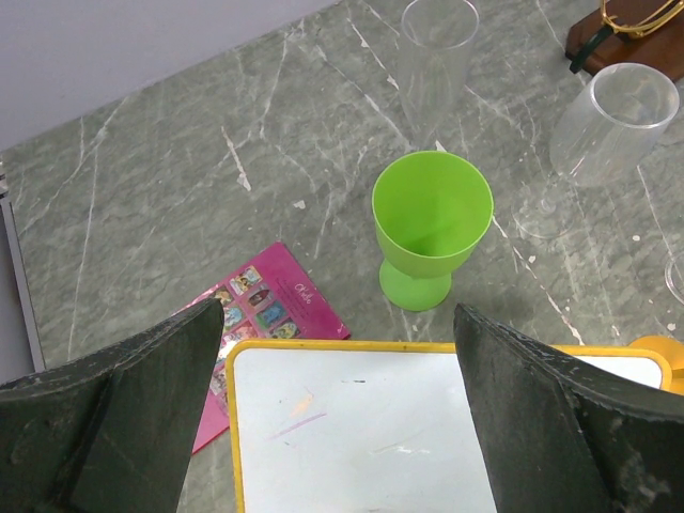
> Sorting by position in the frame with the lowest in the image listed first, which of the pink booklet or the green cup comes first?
the pink booklet
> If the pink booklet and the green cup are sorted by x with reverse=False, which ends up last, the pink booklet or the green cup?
the green cup
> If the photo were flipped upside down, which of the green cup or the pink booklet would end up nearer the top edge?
the pink booklet
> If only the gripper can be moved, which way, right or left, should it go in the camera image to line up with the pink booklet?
left
